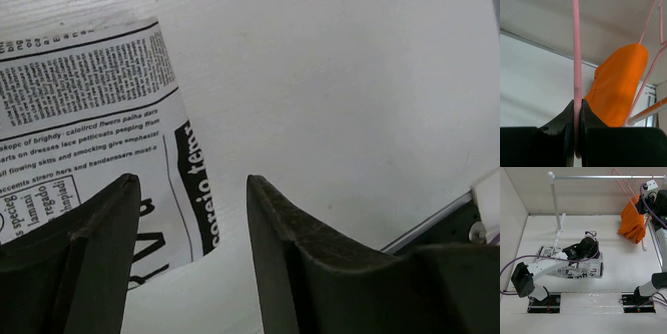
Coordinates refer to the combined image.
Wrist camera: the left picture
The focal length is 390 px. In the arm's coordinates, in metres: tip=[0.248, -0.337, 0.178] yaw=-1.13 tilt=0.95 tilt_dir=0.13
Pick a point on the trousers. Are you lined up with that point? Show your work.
Trousers: pixel (64, 113)
Going straight down, the gripper lands at: (120, 161)
Error right in the picture: about -0.038 m
Error up in the picture: about 0.034 m
Picture right, in the arm's axes = (cos(yaw), sin(yaw)) = (cos(-1.13), sin(-1.13)) = (0.427, -0.904)
Picture up, in the arm's axes = (-sin(yaw), cos(yaw)) = (0.904, 0.427)
Move = error right * picture right + error up * picture up = -0.038 * (0.427, -0.904) + 0.034 * (0.904, 0.427) = (0.015, 0.049) m
New position = tip + move = (0.248, -0.337) + (0.015, 0.049) = (0.263, -0.288) m
Distance to move = sqrt(0.015^2 + 0.049^2) = 0.051 m
Lined up (within 0.02 m)? 0.051 >= 0.02, so no
